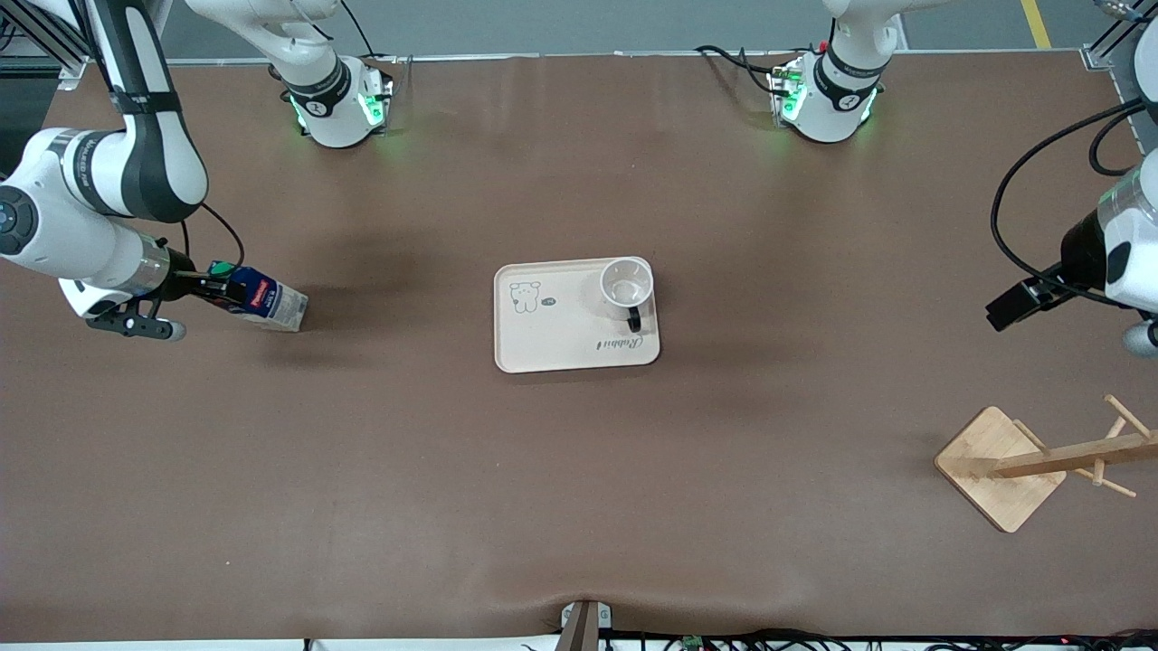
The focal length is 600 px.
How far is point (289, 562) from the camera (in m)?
0.99
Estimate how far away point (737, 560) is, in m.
0.98
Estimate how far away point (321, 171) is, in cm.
126.7
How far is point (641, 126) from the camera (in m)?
1.28
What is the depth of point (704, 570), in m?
0.98
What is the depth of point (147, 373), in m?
1.12
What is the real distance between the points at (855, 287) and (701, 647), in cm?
70.2
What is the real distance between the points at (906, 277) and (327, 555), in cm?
116.9
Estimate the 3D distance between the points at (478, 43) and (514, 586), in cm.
215.1
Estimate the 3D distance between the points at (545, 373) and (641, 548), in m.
0.34
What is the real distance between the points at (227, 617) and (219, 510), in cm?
17.4
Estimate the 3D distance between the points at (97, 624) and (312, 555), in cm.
34.8
